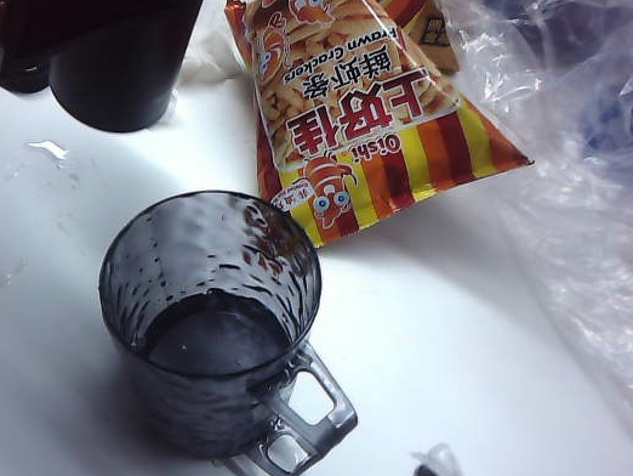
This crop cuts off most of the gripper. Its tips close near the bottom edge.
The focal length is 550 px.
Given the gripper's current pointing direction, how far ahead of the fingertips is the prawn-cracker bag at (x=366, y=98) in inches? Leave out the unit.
9.4
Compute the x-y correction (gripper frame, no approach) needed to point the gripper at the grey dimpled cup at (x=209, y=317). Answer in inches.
0.6 to the left, 3.5 down
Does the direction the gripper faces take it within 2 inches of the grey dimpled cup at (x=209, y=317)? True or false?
False.
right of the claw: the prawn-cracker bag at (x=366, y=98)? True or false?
True.
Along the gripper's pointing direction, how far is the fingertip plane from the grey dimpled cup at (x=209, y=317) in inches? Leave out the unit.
6.2
